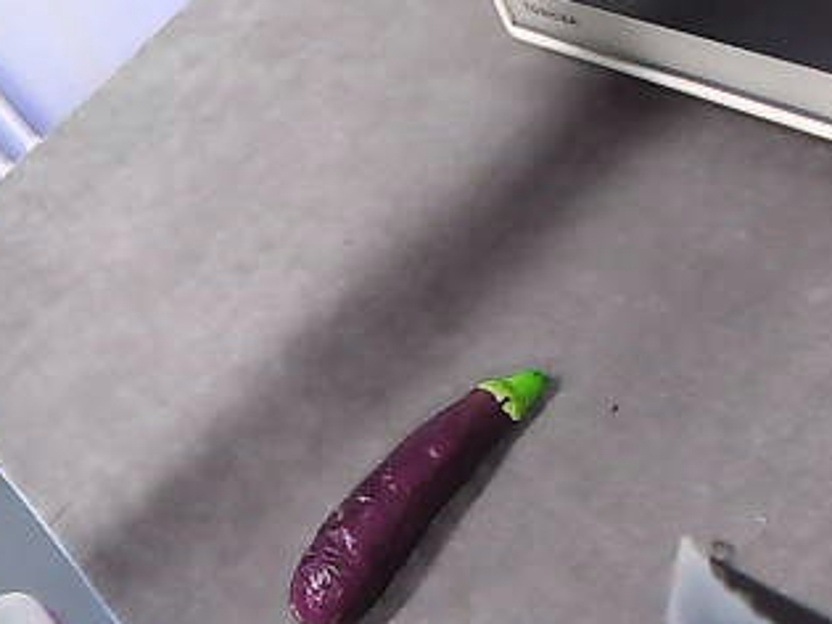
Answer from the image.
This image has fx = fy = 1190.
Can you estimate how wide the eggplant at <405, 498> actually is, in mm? 38 mm
